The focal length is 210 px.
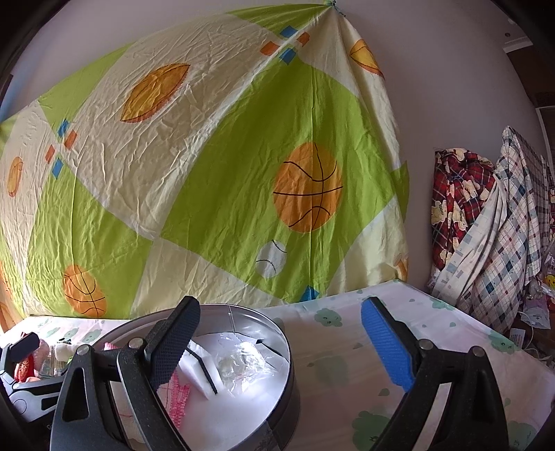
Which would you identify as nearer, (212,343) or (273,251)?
(212,343)

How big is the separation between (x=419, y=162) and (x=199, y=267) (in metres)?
0.56

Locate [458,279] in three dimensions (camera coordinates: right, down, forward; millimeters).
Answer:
(413, 94, 358)

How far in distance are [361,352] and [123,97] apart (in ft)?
2.00

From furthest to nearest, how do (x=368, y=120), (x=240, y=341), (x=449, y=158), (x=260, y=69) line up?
(x=449, y=158) → (x=368, y=120) → (x=260, y=69) → (x=240, y=341)

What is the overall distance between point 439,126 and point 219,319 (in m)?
0.72

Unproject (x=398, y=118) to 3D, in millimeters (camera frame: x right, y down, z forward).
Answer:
(280, -285, 389)

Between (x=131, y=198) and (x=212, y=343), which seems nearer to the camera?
(x=212, y=343)

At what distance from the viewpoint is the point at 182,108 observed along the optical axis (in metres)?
0.30

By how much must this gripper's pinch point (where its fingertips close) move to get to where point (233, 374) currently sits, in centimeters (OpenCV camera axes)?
(-5.5, 12.0, 7.7)

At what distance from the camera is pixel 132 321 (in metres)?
0.25

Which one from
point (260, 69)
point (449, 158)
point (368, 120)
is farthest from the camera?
point (449, 158)

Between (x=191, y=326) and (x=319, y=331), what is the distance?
0.834 feet

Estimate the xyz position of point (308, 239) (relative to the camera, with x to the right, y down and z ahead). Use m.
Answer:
(0.054, 0.001, 0.396)

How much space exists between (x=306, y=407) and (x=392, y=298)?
10.57 inches

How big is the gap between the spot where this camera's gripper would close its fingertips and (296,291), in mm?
293

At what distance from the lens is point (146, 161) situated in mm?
309

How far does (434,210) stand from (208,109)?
1.803 feet

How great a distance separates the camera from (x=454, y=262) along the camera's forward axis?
1.240 ft

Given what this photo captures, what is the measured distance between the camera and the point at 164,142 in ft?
1.02

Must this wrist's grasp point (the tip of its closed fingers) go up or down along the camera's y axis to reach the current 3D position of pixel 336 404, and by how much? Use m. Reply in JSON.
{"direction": "down", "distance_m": 0.134}

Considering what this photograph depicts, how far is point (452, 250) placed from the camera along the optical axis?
399 millimetres

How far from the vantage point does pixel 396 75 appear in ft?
1.21

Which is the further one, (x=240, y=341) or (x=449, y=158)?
(x=449, y=158)

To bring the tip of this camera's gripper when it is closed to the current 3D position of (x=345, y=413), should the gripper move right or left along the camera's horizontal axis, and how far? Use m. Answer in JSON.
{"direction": "right", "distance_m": 0.063}

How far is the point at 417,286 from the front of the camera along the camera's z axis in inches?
18.58

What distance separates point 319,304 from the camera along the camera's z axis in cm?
39.2
